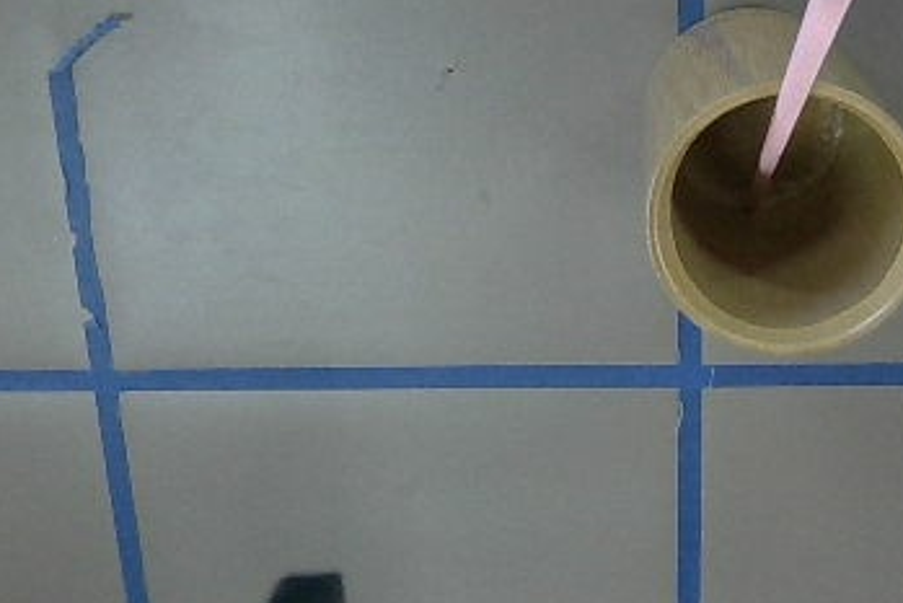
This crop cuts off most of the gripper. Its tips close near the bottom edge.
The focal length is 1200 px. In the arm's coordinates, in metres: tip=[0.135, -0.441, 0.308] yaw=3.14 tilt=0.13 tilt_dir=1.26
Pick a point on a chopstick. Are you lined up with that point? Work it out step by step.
Chopstick: at (805, 78)
Where the gripper would land: (685, 212)
Offset right in the image ≈ 0.030 m
Offset up in the image ≈ 0.046 m
Image right, in the arm's axes = (cos(yaw), sin(yaw)) = (cos(3.14), sin(3.14)) = (-1.000, 0.002)
Image up, in the arm's axes = (-sin(yaw), cos(yaw)) = (-0.002, -1.000)
Move = offset right · image right + offset up · image up = 0.030 · (-1.000, 0.002) + 0.046 · (-0.002, -1.000) = (-0.030, -0.046) m
Goal = tip + move = (0.135, -0.441) + (-0.030, -0.046) = (0.105, -0.487) m
Length of the move = √((-0.030)² + (-0.046)²) = 0.055 m
Lined up (within 0.02 m)? 0.055 ≥ 0.02, so no
